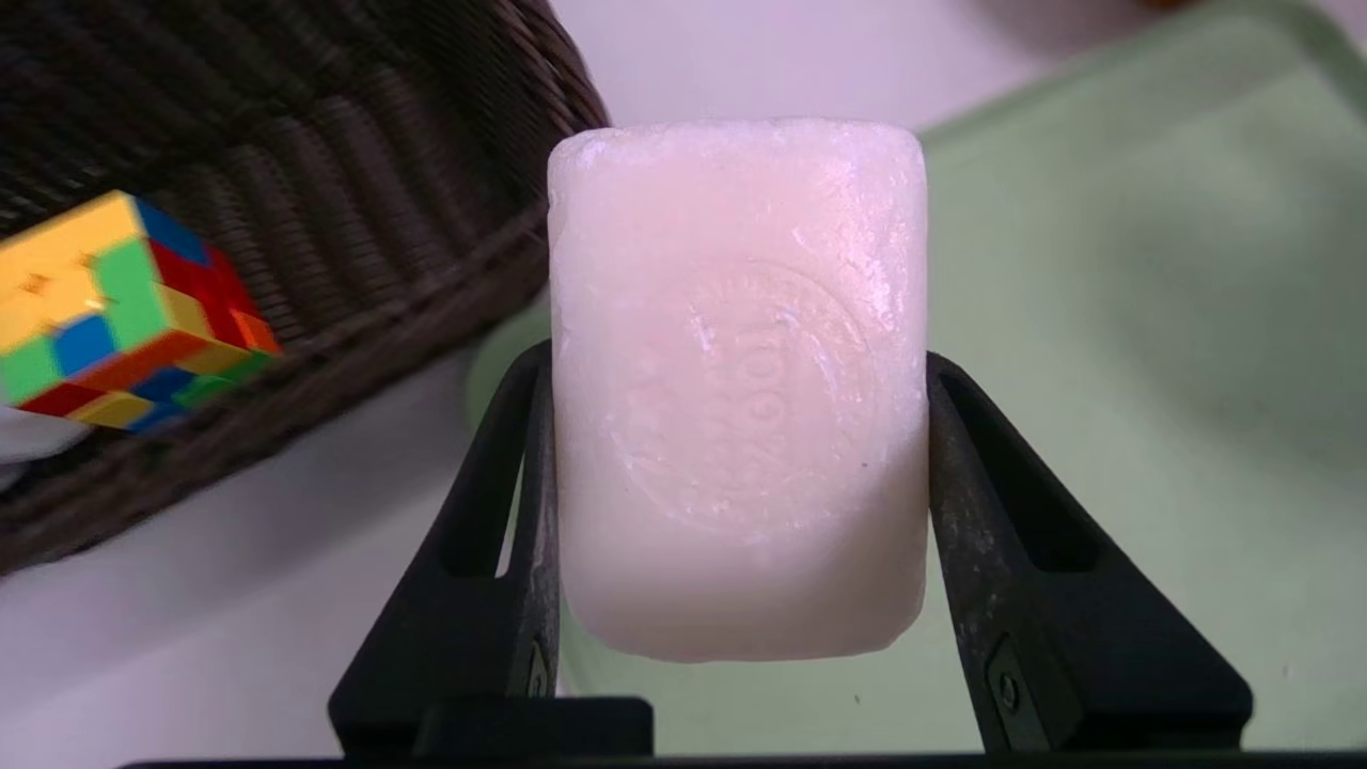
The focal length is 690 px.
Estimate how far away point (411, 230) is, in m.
0.287
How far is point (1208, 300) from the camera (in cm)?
26.5
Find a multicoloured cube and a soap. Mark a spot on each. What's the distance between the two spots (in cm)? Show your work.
Multicoloured cube: at (135, 332), depth: about 21.6 cm
Soap: at (738, 228), depth: about 10.9 cm
Offset across the image: about 18.2 cm
Depth offset = 21.6 - 10.9 = 10.7 cm
Total distance = sqrt(offset across the image^2 + depth offset^2) = sqrt(18.2^2 + 10.7^2) = 21.1 cm
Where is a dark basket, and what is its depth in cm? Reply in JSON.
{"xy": [334, 129], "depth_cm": 30.0}
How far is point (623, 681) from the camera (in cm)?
24.9
